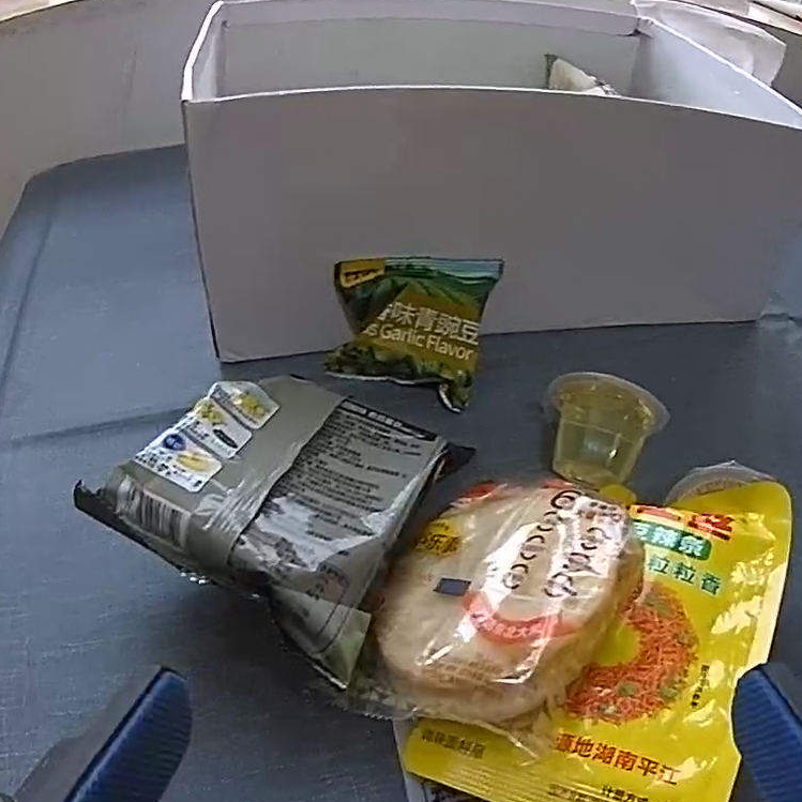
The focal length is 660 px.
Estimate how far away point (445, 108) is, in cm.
20.6
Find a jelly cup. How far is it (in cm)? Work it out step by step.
Position in the image: (603, 434)
Opposite edges: (551, 414), (643, 450)
Apparent size = sqrt((643 - 551)^2 + (450 - 414)^2) = 99 px
True size ≈ 3.8 cm
Depth = focal length * true size / apparent size = 660 * 3.8 / 99 = 25.3 cm
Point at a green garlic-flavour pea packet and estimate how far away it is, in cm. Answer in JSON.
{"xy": [421, 321], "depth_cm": 25.4}
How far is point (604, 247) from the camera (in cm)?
27.5
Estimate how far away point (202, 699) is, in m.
0.181
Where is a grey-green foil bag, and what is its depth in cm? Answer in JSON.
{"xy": [276, 498], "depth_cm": 18.5}
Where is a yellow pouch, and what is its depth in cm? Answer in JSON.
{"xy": [683, 701], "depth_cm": 15.8}
